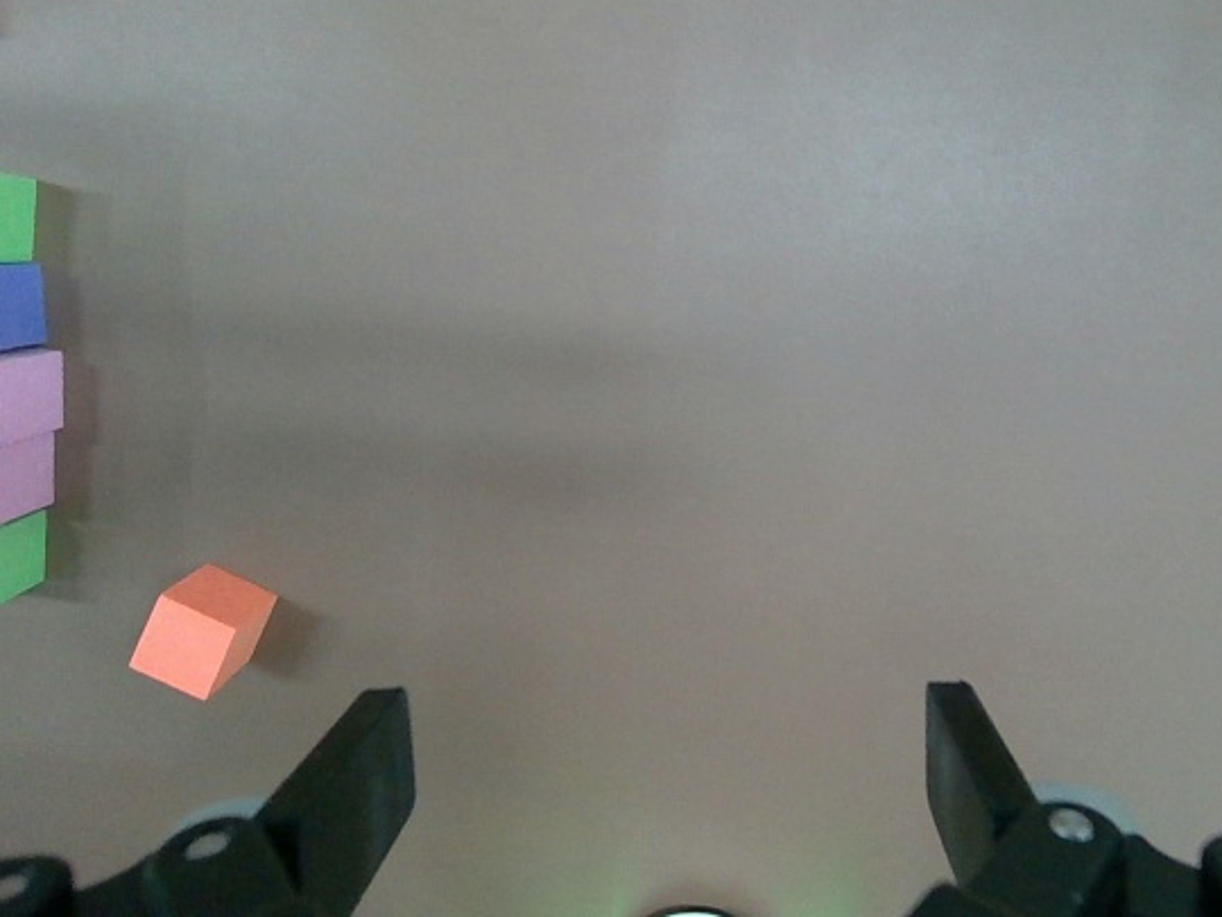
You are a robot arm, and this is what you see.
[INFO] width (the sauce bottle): not in view
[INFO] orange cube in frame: YES
